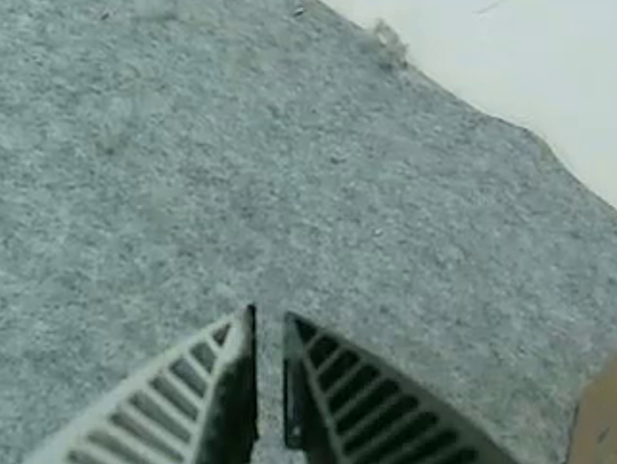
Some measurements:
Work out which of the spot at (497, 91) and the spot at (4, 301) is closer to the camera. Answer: The closer one is the spot at (4, 301).
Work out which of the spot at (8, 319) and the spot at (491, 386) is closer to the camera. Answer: The closer one is the spot at (8, 319).
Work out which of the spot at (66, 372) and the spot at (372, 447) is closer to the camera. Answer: The closer one is the spot at (372, 447).
